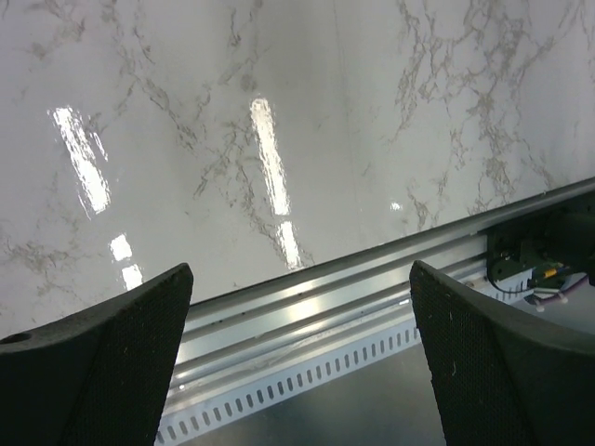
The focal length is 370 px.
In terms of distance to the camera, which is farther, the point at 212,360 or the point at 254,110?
the point at 212,360

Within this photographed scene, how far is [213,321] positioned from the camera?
12.84 inches

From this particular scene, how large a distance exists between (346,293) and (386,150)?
14.4cm

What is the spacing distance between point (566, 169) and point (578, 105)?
2.84 inches

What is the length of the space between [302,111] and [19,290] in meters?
0.253

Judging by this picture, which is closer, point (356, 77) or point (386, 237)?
point (356, 77)

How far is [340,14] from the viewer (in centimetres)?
28.4

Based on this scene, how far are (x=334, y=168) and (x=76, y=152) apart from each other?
19.8 cm

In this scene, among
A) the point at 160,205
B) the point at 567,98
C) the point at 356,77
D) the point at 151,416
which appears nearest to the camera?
the point at 151,416

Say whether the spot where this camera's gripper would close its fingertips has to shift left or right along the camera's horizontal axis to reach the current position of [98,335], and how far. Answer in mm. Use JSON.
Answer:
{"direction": "left", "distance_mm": 45}

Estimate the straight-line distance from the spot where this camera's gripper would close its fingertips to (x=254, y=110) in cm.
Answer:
17.5

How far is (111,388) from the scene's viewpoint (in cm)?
8.8

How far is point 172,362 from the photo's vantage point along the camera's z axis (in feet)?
0.419

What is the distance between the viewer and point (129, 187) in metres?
0.269

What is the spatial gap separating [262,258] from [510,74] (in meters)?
0.302

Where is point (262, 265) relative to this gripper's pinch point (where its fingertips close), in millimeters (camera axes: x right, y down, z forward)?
(-34, 18, 177)

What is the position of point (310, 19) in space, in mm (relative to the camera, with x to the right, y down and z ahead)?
(6, -157, 277)

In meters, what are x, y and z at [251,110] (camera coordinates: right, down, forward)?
(-0.040, -0.089, 0.282)

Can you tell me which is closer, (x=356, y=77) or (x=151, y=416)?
(x=151, y=416)

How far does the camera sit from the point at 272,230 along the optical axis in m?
0.319

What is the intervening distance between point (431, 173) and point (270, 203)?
0.166 metres

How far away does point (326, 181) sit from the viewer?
1.059ft

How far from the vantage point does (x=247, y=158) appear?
0.293m

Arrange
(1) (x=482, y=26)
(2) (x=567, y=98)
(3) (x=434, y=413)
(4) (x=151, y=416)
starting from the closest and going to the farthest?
(4) (x=151, y=416) < (1) (x=482, y=26) < (2) (x=567, y=98) < (3) (x=434, y=413)

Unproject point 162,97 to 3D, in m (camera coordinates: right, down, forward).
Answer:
(-0.100, -0.091, 0.259)

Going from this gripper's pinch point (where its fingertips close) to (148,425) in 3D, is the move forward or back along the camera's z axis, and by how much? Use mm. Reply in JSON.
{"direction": "back", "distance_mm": 41}

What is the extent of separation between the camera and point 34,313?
10.74 inches
